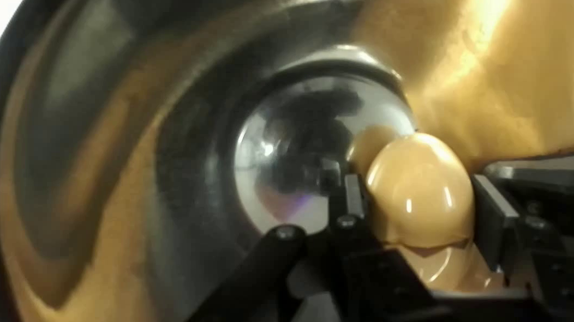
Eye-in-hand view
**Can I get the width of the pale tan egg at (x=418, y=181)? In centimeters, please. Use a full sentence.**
The pale tan egg at (x=418, y=181) is roughly 3.7cm across.

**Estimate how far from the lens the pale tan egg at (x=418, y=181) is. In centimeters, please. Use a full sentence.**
The distance between the lens and the pale tan egg at (x=418, y=181) is 14.9cm.

